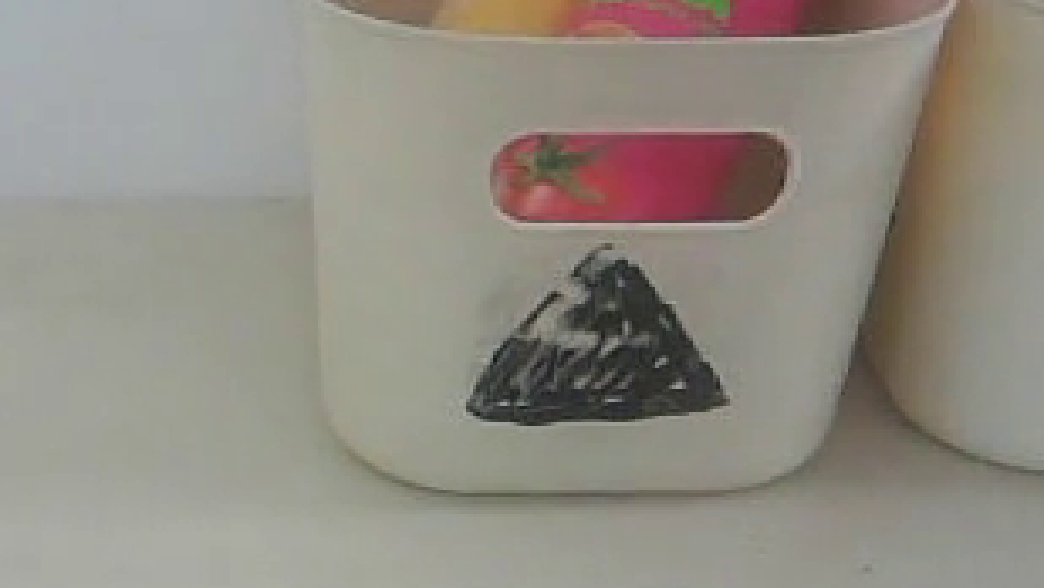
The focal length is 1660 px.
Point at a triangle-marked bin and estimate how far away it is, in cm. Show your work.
Location: (505, 353)
Edges: (312, 160), (903, 160)
Span in the image = 903 − 312 = 591 px
Actual span ≈ 15.8 cm
Distance = focal length × actual span ÷ span in the image = 1660 × 15.8 ÷ 591 = 44.4 cm
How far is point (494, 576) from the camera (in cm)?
46.5
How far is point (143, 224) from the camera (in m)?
0.664
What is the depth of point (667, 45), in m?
0.402
